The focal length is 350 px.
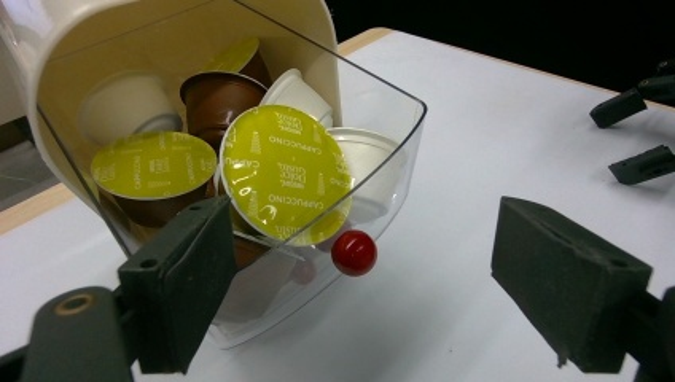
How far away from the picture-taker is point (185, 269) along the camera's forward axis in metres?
0.069

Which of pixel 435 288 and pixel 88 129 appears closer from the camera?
pixel 88 129

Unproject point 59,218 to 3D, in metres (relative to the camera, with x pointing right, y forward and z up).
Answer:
(-0.281, 0.346, -0.028)

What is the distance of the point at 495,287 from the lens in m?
0.247

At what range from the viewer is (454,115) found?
1.294ft

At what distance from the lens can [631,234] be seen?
0.870 ft

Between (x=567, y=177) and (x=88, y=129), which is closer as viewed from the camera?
(x=88, y=129)

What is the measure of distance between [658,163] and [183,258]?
354 millimetres

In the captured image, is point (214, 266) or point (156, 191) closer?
point (214, 266)

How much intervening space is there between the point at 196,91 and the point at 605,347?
0.187 m

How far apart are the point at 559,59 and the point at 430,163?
0.545m

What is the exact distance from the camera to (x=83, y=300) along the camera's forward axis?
2.43 inches

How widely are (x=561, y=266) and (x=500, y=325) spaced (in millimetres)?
184

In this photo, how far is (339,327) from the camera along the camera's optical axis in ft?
0.788

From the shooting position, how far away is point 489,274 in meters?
0.254

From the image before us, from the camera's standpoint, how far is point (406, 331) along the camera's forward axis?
0.764ft

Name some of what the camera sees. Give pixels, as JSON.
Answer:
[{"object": "small red knob", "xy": [355, 253]}]

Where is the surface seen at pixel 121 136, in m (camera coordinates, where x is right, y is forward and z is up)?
(-0.104, 0.166, 0.027)
